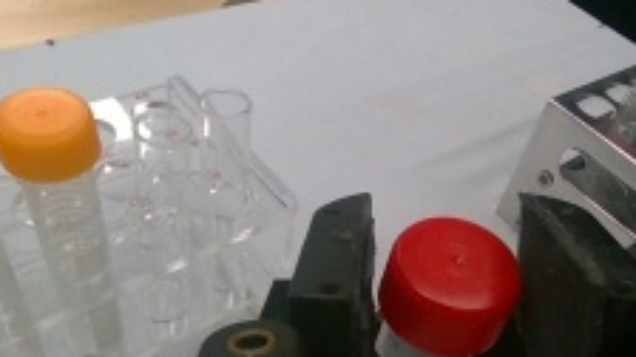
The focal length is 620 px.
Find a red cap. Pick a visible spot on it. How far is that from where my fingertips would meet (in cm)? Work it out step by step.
Where the fingertips would meet: pixel (437, 249), depth ≈ 11.2 cm
Red cap: pixel (452, 273), depth ≈ 9.6 cm
Ahead = object depth − fingertip depth = 9.6 − 11.2 = -1.6 cm
Right of the fingertips ≈ 0.1 cm
Down from the fingertips ≈ 0.3 cm
Total distance = √(ahead² + right² + down²) = √((-1.6)² + 0.1² + 0.3²) = 1.6 cm
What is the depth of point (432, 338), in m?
0.093
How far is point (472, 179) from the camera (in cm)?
34.4
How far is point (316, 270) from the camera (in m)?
0.083
